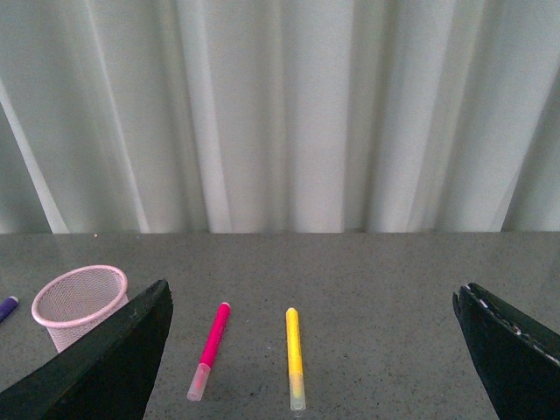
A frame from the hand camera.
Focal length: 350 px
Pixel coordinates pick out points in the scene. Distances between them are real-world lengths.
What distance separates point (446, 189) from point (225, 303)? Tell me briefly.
Around 18.3 inches, point to point.
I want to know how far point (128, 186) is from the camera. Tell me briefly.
I'd say 24.0 inches.
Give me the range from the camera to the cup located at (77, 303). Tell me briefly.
About 15.0 inches from the camera.
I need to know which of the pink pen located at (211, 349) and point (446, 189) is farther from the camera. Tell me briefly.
Point (446, 189).
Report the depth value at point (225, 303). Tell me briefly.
Its depth is about 18.7 inches.
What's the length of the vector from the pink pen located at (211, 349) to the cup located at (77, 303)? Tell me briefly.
roughly 6.2 inches
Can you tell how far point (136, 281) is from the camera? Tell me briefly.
Around 21.0 inches.
